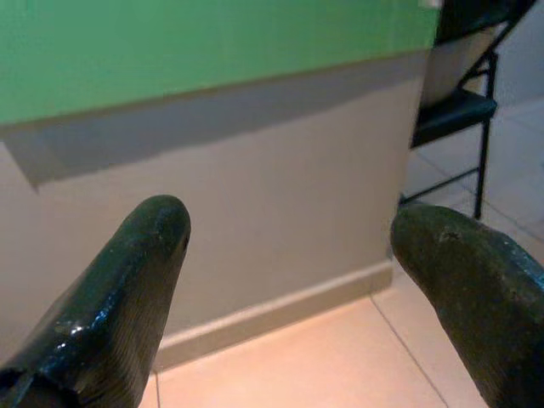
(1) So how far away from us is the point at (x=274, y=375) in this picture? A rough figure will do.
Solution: The point at (x=274, y=375) sits about 75 centimetres away.
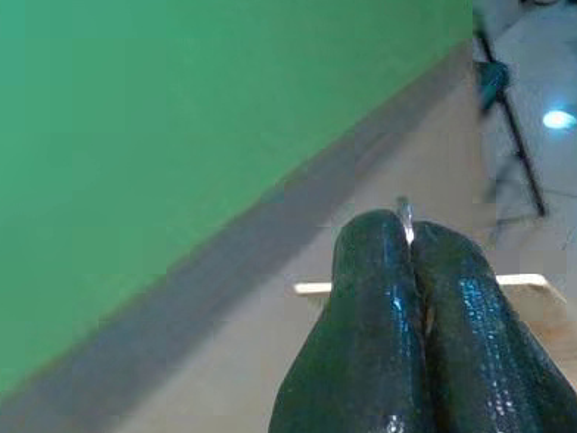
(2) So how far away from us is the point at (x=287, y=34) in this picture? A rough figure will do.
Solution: The point at (x=287, y=34) sits about 44 centimetres away.
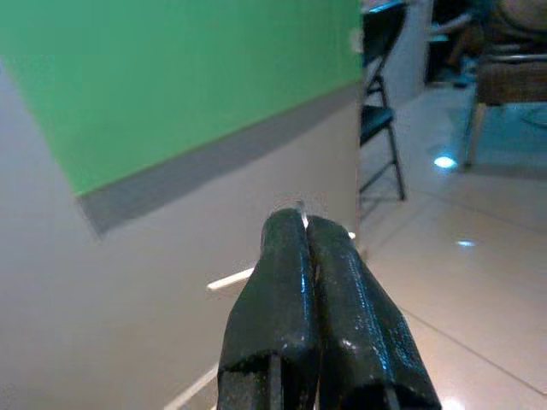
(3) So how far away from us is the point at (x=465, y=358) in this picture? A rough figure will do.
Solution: The point at (x=465, y=358) sits about 84 centimetres away.
